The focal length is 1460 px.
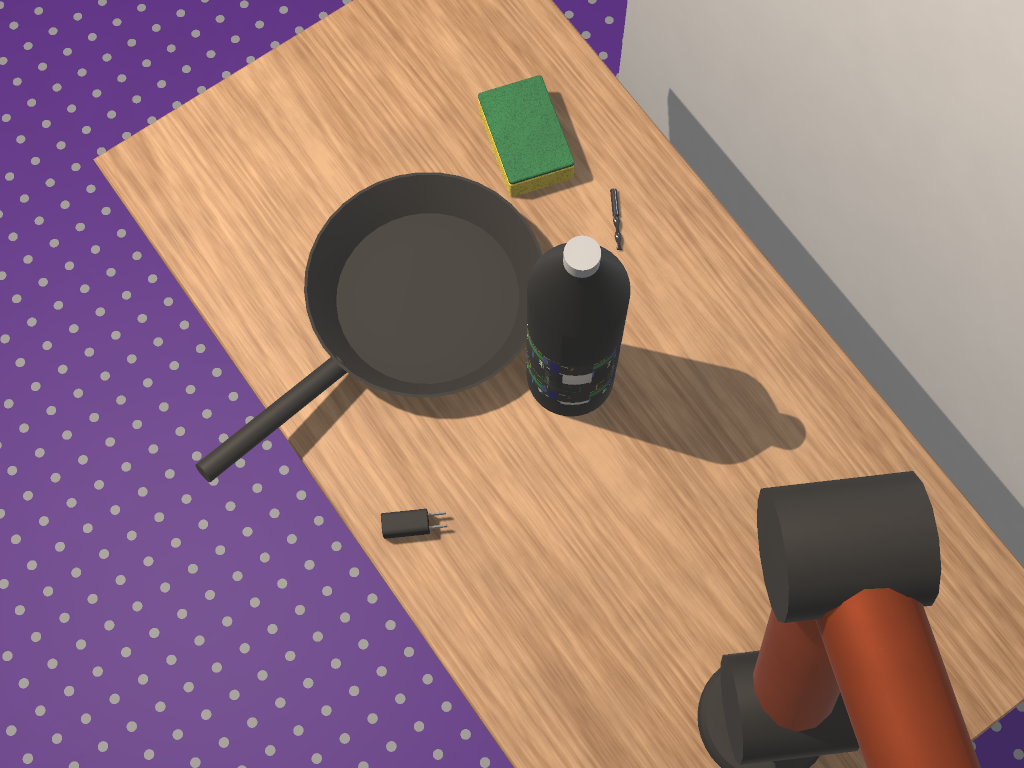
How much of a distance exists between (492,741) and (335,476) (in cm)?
90.3

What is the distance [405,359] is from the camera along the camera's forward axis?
4.814 ft

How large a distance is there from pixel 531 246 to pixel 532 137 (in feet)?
0.401

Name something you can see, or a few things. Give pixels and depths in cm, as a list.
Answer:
- sponge (526, 136): 150.5 cm

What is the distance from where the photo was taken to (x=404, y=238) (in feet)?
4.946

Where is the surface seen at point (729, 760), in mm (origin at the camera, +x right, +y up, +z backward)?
(196, -338, -1315)

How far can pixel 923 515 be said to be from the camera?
0.923 meters

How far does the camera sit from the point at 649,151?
1.540 metres

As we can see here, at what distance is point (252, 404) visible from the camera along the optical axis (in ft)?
7.779

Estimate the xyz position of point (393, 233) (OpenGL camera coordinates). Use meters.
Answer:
(-0.122, 0.155, -1.509)

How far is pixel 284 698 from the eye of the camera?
7.308 ft

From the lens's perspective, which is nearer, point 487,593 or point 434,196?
point 487,593

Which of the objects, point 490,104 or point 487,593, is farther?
point 490,104

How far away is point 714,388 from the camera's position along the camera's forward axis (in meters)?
1.460

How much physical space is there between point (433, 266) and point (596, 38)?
1.202 m

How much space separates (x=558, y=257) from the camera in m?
1.207

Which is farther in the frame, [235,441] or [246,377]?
[246,377]

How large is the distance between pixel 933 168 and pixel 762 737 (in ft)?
2.383
